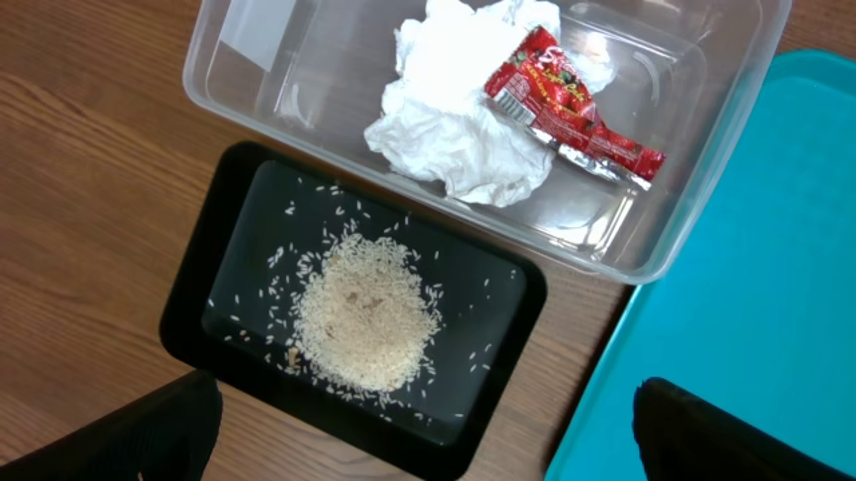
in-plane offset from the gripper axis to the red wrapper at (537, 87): right 77 mm, then up 35 mm
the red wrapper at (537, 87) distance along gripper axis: 260 mm
